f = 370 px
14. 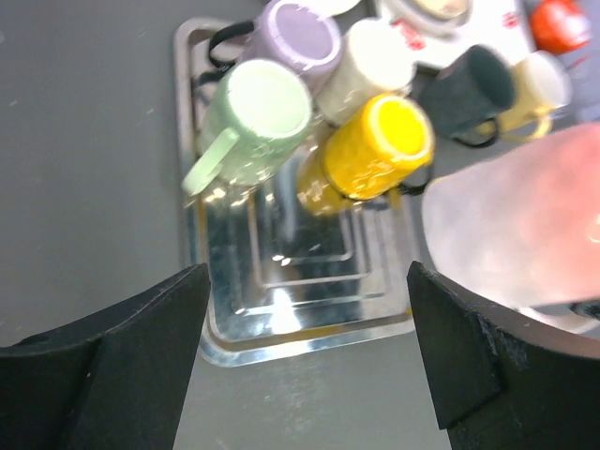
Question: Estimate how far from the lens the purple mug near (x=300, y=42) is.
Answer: The distance between the lens and the purple mug near (x=300, y=42) is 12.9in.

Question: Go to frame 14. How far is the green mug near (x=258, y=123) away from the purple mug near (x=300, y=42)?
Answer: The vector from the green mug near (x=258, y=123) to the purple mug near (x=300, y=42) has a length of 4.0in.

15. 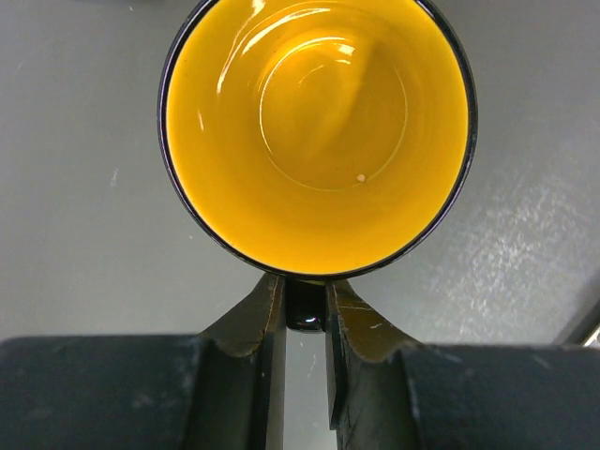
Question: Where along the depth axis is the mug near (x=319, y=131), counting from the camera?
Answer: The camera depth at the mug near (x=319, y=131) is 5.9in.

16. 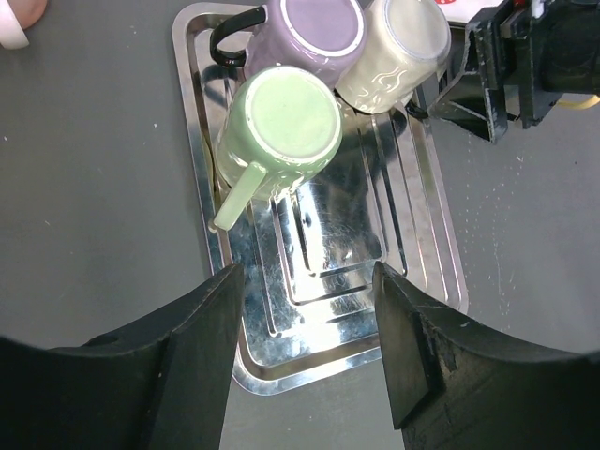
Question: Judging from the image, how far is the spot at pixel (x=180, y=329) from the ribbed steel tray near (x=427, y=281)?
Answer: The distance separating the spot at pixel (x=180, y=329) and the ribbed steel tray near (x=427, y=281) is roughly 13.5in.

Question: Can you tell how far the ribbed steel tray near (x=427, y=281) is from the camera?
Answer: The z-distance from the camera to the ribbed steel tray near (x=427, y=281) is 15.2in.

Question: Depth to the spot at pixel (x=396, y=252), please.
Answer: The distance between the lens and the spot at pixel (x=396, y=252) is 14.8in.

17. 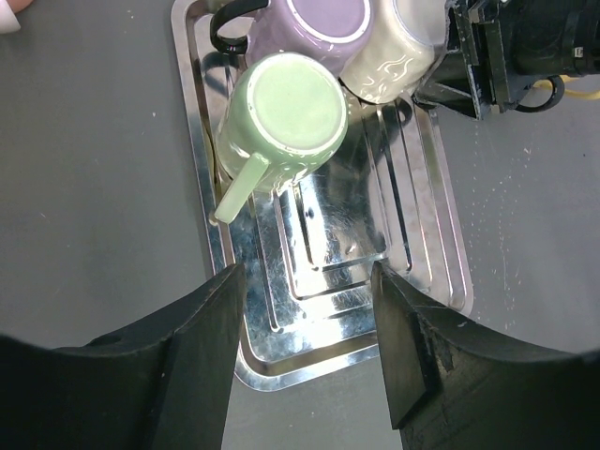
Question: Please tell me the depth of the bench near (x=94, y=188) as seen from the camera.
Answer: The camera depth at the bench near (x=94, y=188) is 10.9in.

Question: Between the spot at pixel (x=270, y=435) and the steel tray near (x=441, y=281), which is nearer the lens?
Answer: Between the steel tray near (x=441, y=281) and the spot at pixel (x=270, y=435), the one that comes first in depth is the spot at pixel (x=270, y=435).

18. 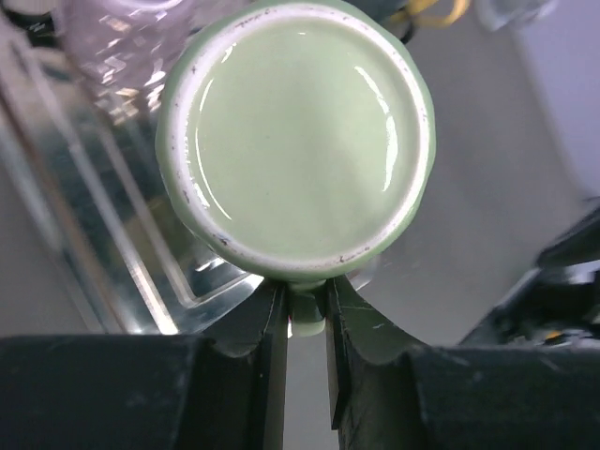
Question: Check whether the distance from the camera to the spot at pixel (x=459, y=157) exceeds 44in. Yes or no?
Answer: no

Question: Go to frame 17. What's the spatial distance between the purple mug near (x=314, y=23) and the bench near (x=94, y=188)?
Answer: Taking depth into account, the purple mug near (x=314, y=23) and the bench near (x=94, y=188) are 8.0in apart.

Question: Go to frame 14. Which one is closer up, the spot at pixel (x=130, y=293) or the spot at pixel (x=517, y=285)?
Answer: Of the two, the spot at pixel (x=130, y=293) and the spot at pixel (x=517, y=285), the one nearest the camera is the spot at pixel (x=517, y=285).

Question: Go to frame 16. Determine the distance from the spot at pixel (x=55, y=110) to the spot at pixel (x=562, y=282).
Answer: Taking depth into account, the spot at pixel (x=55, y=110) and the spot at pixel (x=562, y=282) are 22.8in apart.

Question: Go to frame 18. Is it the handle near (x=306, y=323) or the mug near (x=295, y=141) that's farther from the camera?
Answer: Comparing the mug near (x=295, y=141) and the handle near (x=306, y=323), the more distant object is the handle.

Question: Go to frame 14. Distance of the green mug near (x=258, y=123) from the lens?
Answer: The distance from the camera to the green mug near (x=258, y=123) is 11.3in.

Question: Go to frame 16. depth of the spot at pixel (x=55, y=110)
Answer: The range from the camera to the spot at pixel (x=55, y=110) is 11.1in.

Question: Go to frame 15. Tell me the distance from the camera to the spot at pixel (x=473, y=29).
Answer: The estimated depth of the spot at pixel (x=473, y=29) from the camera is 6.4in.

